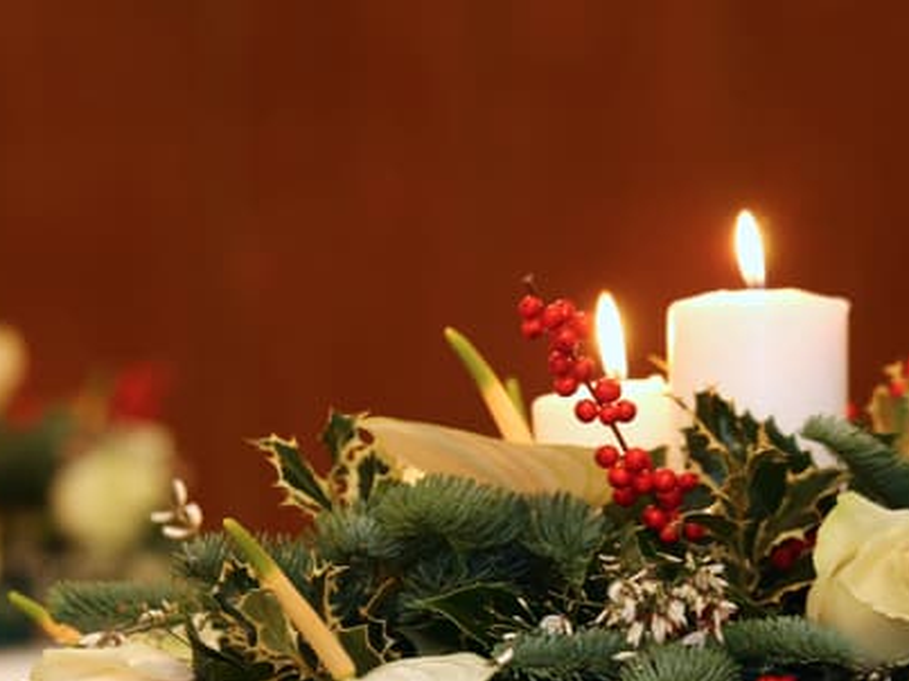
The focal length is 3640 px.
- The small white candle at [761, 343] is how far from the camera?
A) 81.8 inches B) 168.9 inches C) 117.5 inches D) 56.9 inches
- D)
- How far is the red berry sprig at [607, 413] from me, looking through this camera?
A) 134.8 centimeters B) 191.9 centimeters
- A)
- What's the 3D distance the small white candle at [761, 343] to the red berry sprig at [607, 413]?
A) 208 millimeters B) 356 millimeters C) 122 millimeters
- C)
